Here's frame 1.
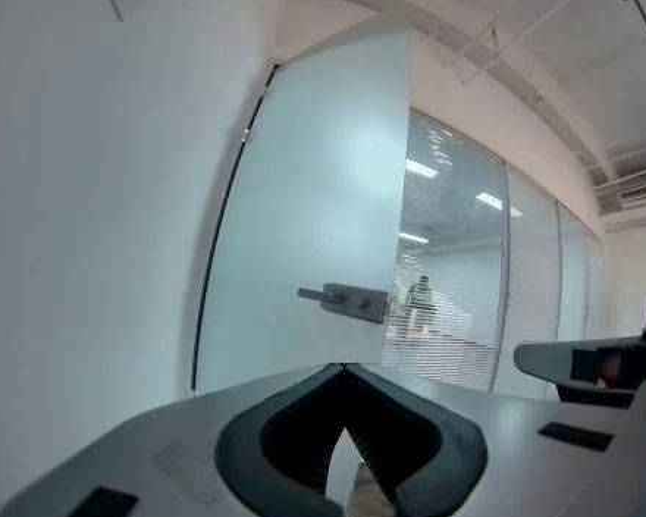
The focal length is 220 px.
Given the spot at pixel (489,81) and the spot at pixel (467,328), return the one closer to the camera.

The spot at pixel (467,328)

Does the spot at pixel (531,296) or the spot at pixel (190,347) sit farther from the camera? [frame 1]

The spot at pixel (531,296)

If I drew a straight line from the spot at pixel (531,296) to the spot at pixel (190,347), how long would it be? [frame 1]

2.55 metres

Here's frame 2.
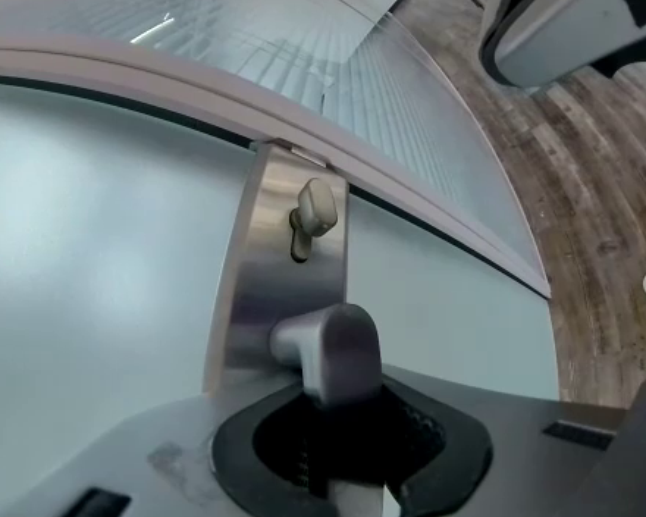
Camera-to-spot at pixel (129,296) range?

0.10 metres

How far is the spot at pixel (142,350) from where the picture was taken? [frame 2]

0.09 metres

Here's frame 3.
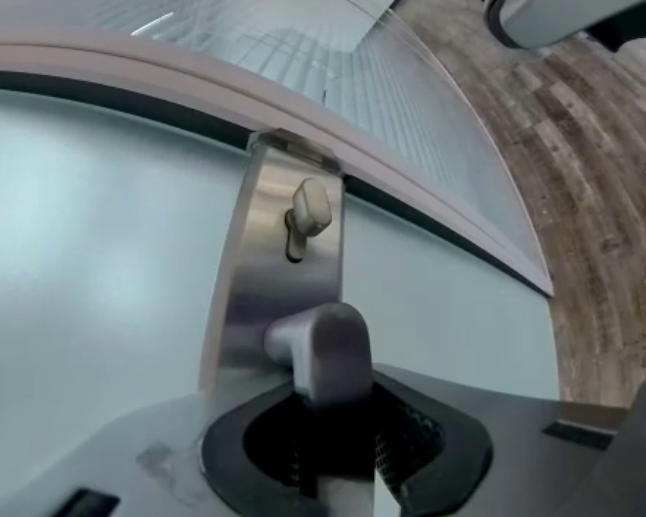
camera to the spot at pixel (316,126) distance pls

0.15 metres

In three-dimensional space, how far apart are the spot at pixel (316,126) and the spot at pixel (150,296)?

0.15 metres

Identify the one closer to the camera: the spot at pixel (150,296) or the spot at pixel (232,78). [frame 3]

The spot at pixel (150,296)

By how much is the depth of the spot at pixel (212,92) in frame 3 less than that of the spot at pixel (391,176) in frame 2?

0.08 metres

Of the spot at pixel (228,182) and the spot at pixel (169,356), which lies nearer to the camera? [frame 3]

The spot at pixel (169,356)

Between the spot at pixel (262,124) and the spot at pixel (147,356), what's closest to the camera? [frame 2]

The spot at pixel (147,356)

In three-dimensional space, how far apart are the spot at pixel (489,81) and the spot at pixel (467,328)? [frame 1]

2.53 metres

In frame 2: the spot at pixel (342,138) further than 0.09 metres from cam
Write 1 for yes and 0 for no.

1

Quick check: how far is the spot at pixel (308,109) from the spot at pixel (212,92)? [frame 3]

0.07 metres

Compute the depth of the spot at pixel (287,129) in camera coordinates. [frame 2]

0.15 metres

